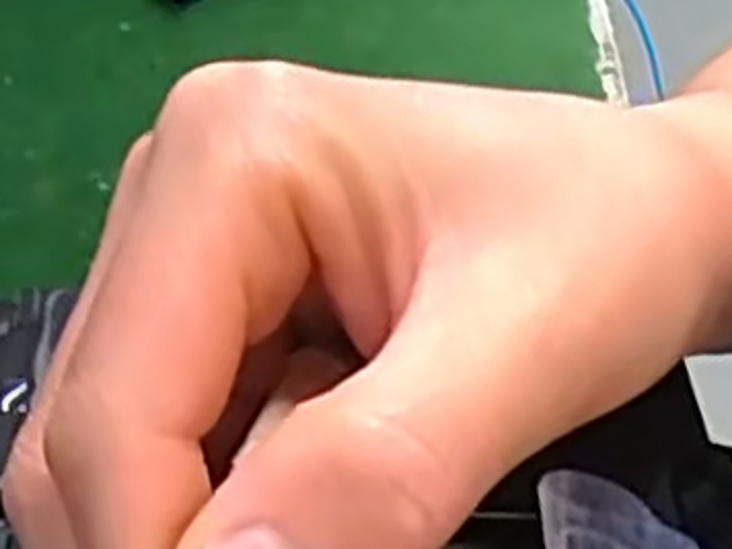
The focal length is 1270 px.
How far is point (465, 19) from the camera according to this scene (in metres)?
0.479

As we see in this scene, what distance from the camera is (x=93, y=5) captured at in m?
0.458

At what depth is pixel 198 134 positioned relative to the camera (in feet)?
0.513

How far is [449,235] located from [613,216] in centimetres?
2.5

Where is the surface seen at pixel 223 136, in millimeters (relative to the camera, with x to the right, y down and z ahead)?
(-18, -17, 156)

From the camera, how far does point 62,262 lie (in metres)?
0.373

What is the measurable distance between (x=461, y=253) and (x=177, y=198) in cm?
3.5

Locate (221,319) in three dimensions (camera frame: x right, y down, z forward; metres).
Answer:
(-0.017, 0.005, 0.151)

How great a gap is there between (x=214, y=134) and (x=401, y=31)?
1.051ft

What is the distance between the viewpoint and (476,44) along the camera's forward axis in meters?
0.472

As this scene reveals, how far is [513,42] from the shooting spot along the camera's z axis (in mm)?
476

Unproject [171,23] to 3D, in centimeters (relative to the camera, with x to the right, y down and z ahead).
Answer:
(-7.0, -9.1, 45.3)

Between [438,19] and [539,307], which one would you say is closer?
[539,307]

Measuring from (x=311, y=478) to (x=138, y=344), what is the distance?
0.026 meters

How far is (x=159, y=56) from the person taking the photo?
1.435ft

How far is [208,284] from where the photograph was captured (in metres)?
0.150

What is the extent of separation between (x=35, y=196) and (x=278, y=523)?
27.5 cm

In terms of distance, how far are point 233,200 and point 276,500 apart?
0.121 ft

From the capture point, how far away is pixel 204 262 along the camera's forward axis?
0.491 ft
